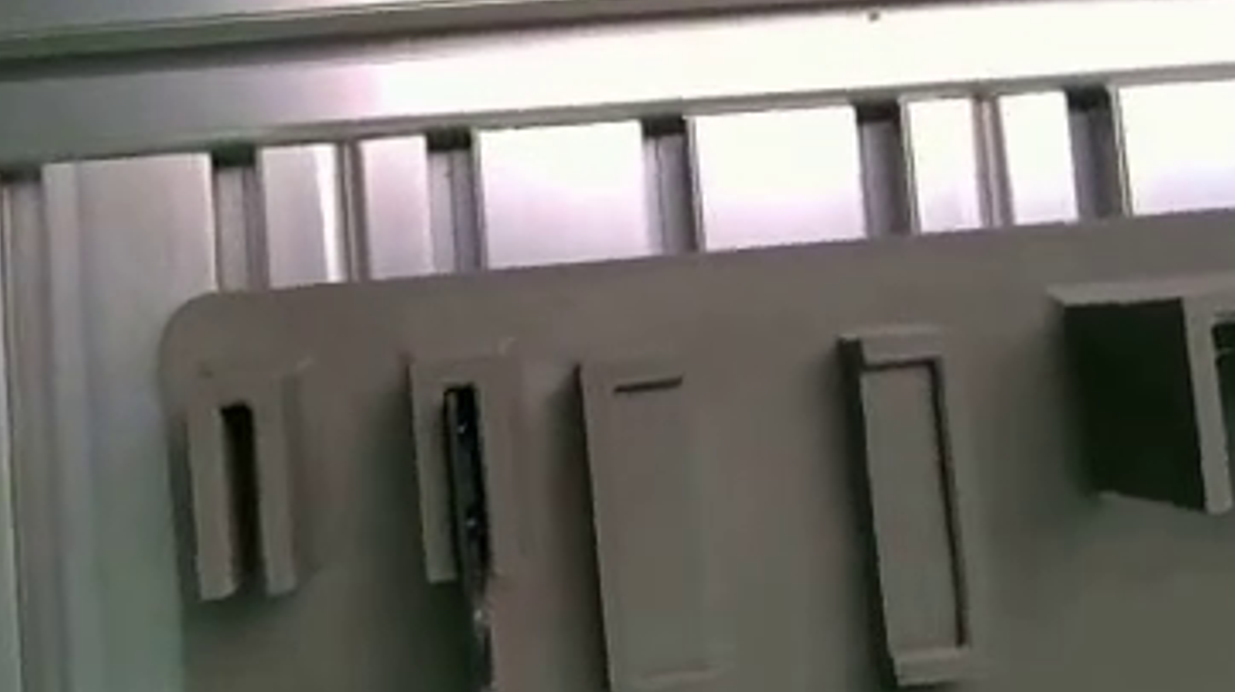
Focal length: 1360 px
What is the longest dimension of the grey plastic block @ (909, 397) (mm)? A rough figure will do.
60
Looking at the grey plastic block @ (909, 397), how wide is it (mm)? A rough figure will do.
16
